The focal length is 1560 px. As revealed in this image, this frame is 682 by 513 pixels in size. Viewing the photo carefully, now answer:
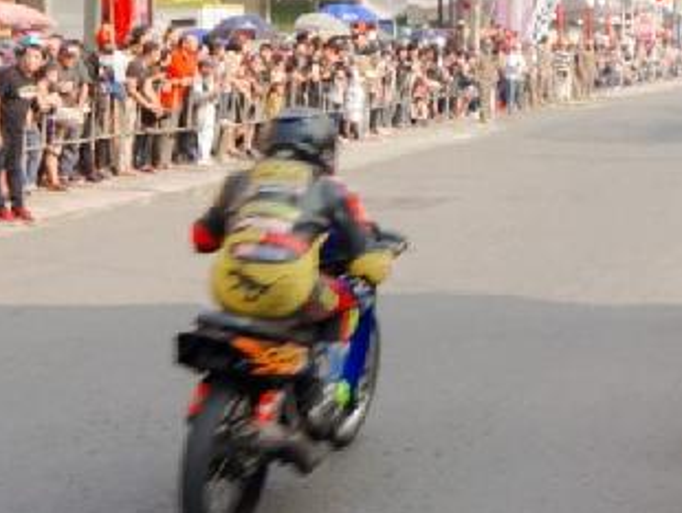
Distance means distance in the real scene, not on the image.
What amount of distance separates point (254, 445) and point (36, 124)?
480 inches

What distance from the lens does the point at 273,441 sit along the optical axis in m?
5.34

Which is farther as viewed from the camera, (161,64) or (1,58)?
(161,64)

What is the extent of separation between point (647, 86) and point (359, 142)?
127ft

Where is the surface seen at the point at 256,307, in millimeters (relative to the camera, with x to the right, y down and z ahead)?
(-294, 175, 5460)

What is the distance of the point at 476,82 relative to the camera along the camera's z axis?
1458 inches

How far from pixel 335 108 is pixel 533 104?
1694 cm

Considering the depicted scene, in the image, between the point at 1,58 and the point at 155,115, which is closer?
the point at 1,58

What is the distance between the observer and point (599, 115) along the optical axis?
3597 centimetres

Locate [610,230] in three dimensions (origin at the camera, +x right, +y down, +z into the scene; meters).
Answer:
(2.39, -0.23, 13.74)

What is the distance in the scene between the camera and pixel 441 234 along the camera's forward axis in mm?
13623

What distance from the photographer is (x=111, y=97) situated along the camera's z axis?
19.2 meters

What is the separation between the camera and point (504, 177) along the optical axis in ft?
63.5

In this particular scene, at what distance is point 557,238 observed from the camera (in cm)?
1317

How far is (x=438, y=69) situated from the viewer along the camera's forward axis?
34716 millimetres

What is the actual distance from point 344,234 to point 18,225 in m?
9.25

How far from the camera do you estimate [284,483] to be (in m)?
6.05

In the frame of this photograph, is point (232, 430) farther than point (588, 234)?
No

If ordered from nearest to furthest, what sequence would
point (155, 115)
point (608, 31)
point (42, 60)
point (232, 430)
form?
point (232, 430)
point (42, 60)
point (155, 115)
point (608, 31)

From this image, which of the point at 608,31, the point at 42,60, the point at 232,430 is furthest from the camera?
the point at 608,31

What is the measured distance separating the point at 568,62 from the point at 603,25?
76.7 ft

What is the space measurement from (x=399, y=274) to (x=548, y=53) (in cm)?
3494

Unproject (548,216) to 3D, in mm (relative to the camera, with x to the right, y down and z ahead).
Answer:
(1993, -380, 14845)
